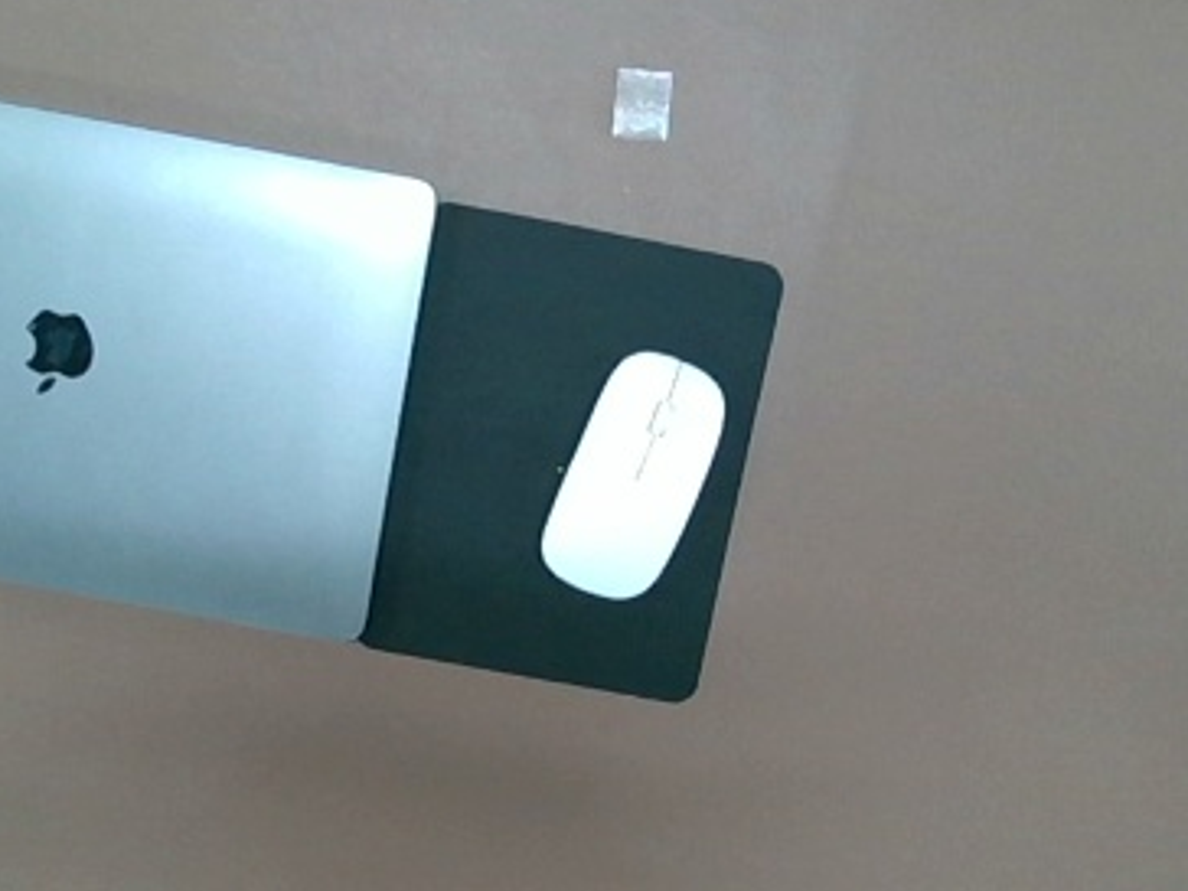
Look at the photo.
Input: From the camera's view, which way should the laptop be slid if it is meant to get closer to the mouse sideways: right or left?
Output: Right
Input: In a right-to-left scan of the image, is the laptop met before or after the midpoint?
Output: After
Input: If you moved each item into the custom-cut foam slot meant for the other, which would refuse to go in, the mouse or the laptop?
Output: The laptop
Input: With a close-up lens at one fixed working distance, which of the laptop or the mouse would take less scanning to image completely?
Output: The mouse
